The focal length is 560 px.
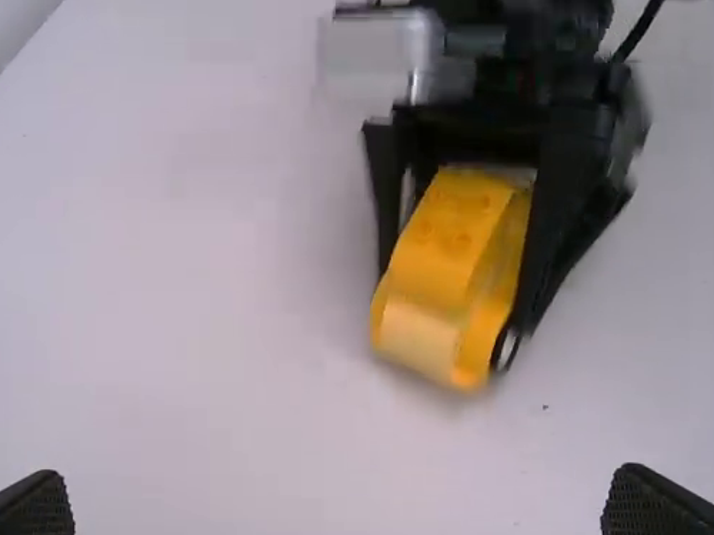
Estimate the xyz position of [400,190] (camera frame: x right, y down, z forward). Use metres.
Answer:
(0.018, -0.032, 0.237)

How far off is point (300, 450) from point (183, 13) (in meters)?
0.336

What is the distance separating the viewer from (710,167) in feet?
0.979

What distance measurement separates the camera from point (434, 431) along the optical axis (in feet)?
0.780

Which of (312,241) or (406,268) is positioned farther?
(312,241)

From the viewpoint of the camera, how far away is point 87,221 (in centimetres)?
31.7

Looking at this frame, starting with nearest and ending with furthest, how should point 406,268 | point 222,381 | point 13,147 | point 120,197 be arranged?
1. point 406,268
2. point 222,381
3. point 120,197
4. point 13,147

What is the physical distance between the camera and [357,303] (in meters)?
0.274

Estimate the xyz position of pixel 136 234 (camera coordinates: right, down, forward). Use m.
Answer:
(-0.124, -0.018, 0.308)

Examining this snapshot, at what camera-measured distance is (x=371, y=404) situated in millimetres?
246

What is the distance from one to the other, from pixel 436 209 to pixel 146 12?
1.053ft

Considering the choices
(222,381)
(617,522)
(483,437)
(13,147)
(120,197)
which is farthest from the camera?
(13,147)

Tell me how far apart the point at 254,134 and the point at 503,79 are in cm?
17.3

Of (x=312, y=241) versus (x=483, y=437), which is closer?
(x=483, y=437)

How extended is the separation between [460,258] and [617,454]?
0.351ft

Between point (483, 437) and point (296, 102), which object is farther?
point (296, 102)

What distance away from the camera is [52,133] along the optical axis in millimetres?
360

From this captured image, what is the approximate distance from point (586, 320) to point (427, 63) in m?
0.153

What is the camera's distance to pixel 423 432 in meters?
0.238

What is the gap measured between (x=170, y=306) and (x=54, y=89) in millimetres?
210

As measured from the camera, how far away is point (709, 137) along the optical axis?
0.309 meters

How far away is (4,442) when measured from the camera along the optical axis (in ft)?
0.820

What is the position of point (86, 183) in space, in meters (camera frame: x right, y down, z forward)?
(-0.164, -0.051, 0.333)
